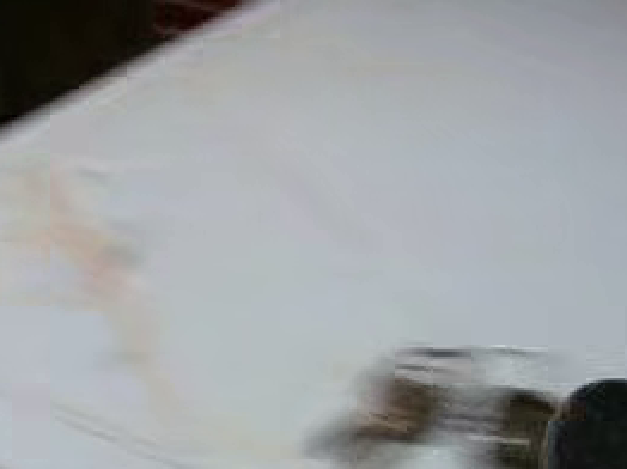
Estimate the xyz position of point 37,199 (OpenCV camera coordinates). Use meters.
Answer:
(-0.121, -0.016, 0.420)

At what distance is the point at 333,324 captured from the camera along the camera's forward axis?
35.5 cm

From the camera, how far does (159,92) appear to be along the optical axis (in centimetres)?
55.0

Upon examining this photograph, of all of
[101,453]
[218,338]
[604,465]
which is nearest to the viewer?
[604,465]

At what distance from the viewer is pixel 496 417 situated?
0.985ft

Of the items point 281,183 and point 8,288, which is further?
point 281,183

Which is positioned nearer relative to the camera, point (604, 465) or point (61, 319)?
point (604, 465)

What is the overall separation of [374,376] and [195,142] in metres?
0.20

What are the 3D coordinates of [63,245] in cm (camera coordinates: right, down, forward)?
(-10.1, 0.4, 38.7)

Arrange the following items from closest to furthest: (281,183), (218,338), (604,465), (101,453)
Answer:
(604,465), (101,453), (218,338), (281,183)

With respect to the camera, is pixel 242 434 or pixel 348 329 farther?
pixel 348 329

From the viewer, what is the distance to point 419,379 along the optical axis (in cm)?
32.7

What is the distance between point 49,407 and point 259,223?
0.15 meters

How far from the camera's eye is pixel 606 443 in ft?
0.31

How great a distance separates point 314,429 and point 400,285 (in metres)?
0.10

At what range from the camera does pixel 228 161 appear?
475 mm

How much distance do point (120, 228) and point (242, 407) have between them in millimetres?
127

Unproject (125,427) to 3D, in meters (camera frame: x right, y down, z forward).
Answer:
(-0.058, 0.059, 0.293)

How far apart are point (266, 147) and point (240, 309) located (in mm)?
153

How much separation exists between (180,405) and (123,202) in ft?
0.48

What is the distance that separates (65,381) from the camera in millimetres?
309

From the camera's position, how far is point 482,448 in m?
0.29

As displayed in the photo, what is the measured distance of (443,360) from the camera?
0.34 m
